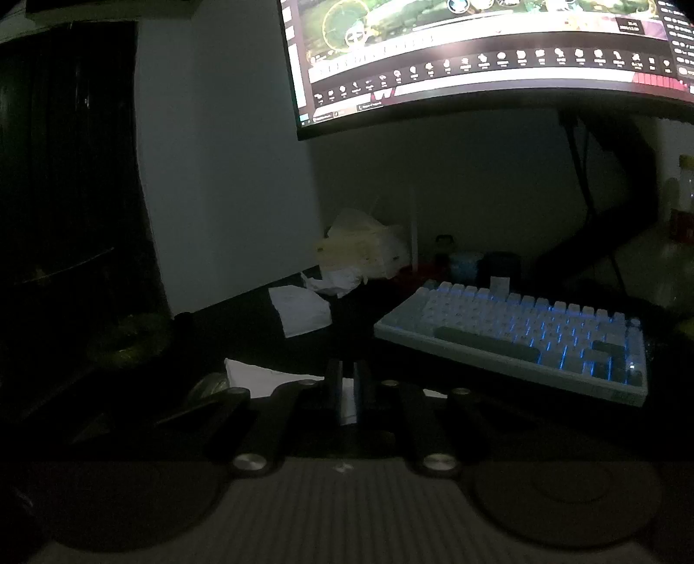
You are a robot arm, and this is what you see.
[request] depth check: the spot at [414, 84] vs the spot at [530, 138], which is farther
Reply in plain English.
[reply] Looks like the spot at [530, 138].
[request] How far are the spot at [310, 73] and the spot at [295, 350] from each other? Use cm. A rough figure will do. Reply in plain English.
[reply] Around 35 cm.
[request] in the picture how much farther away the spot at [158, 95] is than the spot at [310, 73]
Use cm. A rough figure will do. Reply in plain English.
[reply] Around 51 cm, I think.
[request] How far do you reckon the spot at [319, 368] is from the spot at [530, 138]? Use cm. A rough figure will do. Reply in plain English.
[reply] That's roughly 46 cm.
